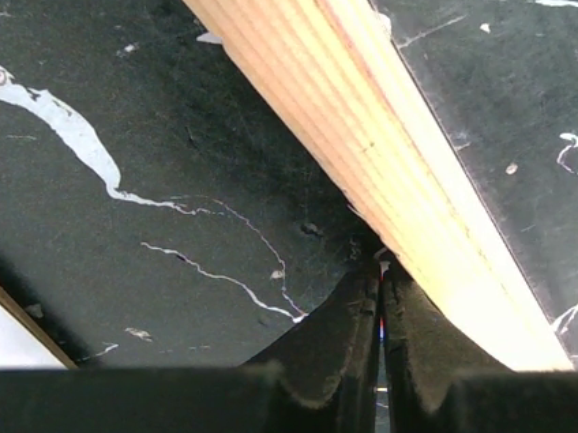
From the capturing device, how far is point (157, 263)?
0.137 m

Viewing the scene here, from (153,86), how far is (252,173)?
2.7 cm

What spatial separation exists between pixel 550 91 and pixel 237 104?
65mm

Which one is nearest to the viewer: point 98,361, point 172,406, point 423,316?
point 172,406

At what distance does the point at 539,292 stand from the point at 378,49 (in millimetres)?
108

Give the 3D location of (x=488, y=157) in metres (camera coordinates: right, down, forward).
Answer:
(0.045, -0.013, 0.129)

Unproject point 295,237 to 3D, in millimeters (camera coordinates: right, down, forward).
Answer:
(2, 5, 137)

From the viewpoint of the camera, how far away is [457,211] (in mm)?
114

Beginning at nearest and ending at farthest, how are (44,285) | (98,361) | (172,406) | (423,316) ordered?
(172,406), (423,316), (44,285), (98,361)

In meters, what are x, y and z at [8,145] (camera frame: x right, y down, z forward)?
(-0.048, -0.013, 0.111)

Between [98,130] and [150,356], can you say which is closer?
[98,130]

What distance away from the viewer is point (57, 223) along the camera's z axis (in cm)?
12.5

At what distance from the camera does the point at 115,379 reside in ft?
0.117

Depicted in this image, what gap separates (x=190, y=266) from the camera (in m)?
0.139

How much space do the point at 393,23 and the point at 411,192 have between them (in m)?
0.031

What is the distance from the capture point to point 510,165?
13.1 centimetres

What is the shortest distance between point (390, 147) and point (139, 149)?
0.155ft

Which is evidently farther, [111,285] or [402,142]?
[111,285]

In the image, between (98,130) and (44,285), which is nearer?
(98,130)

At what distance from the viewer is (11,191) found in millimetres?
118

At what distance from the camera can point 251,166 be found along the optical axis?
4.77 inches

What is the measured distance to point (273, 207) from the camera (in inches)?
5.10
